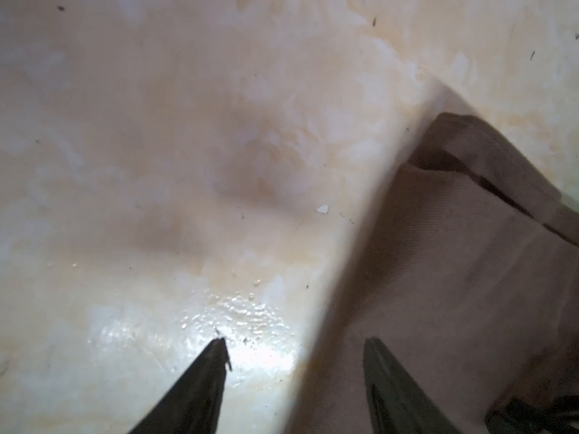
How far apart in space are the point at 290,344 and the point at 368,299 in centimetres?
5.4

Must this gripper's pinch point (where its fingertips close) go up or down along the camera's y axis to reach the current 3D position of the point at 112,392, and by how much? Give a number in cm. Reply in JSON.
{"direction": "down", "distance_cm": 3.4}

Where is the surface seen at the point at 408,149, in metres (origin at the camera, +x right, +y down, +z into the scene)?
(0.075, -0.040, 0.152)

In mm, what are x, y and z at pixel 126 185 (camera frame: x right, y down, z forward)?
(-76, -14, 114)

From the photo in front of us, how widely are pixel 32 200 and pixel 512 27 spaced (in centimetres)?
29.1

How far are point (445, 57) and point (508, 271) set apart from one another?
0.426ft

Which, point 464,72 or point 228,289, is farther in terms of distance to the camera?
point 464,72

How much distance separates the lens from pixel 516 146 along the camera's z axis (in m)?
0.176

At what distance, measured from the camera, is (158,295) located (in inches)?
4.91

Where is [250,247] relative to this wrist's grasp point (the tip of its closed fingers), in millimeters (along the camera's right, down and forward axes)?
(-23, -34, 38)

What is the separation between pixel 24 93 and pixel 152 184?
0.056 m

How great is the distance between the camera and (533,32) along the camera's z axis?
167 millimetres

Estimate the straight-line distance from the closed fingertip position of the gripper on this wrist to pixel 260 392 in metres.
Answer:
0.074

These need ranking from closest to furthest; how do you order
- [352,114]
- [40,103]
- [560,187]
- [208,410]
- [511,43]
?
[208,410] < [40,103] < [352,114] < [511,43] < [560,187]

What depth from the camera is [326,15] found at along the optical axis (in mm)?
128

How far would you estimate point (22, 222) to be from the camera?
0.348 feet

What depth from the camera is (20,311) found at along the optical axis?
4.35 inches

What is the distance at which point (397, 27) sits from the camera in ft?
0.456

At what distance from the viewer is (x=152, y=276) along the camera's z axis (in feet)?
0.403

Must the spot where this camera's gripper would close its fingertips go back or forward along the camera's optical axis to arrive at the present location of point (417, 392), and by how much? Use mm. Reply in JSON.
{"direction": "back", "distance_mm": 28}

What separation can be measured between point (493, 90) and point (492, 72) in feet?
0.037

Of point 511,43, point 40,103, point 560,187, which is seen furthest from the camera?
point 560,187

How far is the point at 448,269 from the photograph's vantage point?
0.436 feet

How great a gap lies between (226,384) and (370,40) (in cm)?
20.1

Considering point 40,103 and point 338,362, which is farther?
point 338,362

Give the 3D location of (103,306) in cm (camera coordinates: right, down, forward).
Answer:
(-8.9, 4.1, 11.9)
